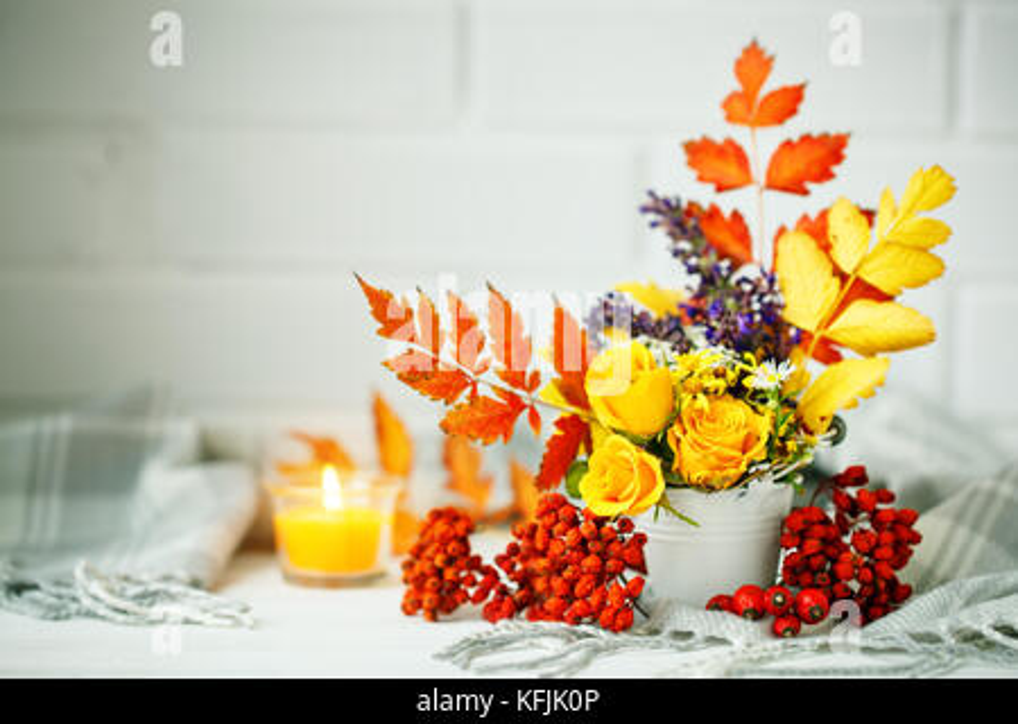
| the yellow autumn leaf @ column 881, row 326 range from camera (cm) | 86.7 |
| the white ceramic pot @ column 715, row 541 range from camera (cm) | 88.3 |
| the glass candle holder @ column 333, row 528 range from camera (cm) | 102.5 |
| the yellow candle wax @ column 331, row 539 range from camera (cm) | 102.8 |
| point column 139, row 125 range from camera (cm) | 131.8 |
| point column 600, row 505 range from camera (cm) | 83.9 |
